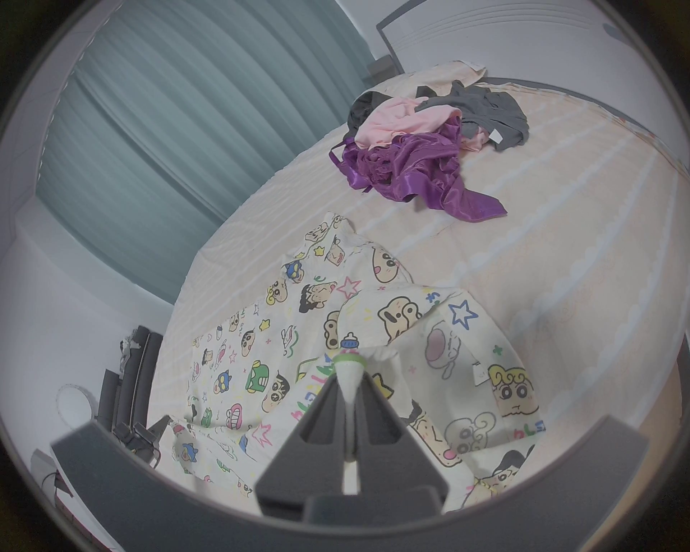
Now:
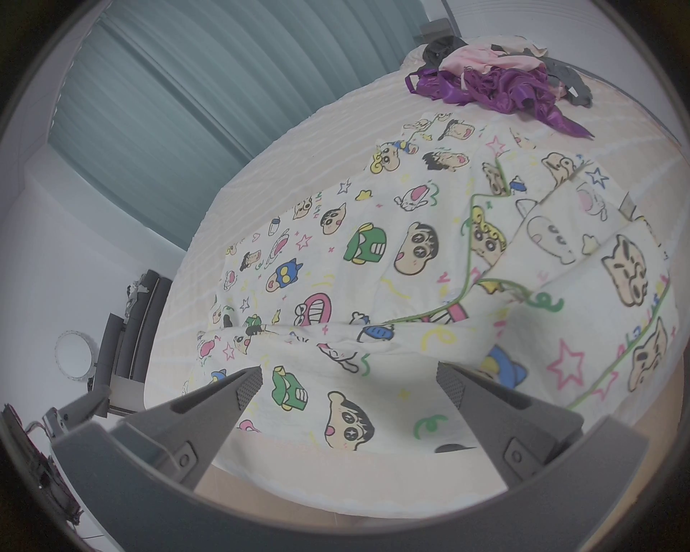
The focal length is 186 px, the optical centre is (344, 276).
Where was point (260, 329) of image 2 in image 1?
[210, 423]
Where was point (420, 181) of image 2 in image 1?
[294, 320]
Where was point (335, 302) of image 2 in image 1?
[243, 414]
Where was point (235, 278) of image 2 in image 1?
[199, 370]
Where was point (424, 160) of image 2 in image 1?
[301, 296]
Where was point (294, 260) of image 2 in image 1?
[227, 371]
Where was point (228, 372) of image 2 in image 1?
[194, 446]
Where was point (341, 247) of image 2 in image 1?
[248, 372]
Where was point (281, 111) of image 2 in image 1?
[245, 173]
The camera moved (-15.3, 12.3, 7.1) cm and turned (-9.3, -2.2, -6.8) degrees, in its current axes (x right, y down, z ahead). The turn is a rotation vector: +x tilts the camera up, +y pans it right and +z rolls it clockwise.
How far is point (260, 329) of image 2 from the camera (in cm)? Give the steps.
Same point in image 1: (210, 423)
Lens distortion: too large to triangulate
Depth: about 19.6 cm
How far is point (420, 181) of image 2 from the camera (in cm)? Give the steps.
Same point in image 1: (294, 320)
Lens distortion: too large to triangulate
Depth: about 19.1 cm
